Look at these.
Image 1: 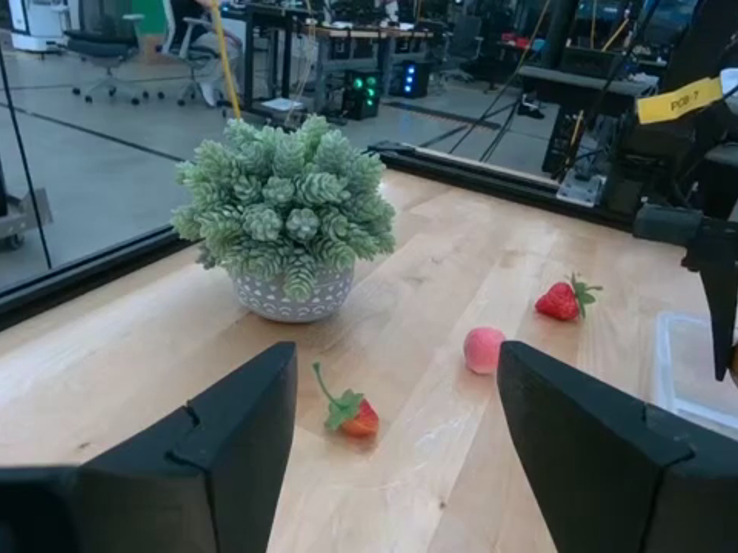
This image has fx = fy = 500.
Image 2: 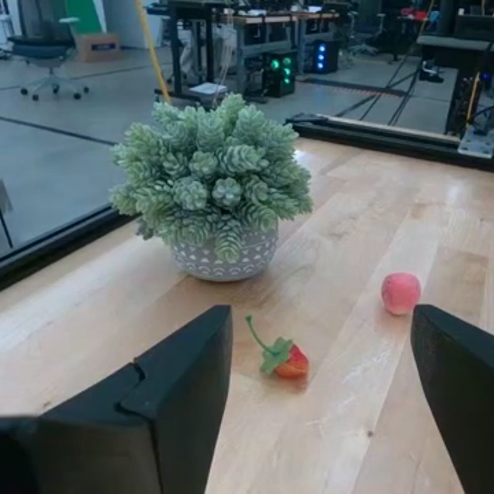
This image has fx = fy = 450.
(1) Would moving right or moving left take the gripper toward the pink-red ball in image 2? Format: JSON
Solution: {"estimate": "right"}
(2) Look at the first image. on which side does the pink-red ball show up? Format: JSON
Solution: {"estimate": "right"}
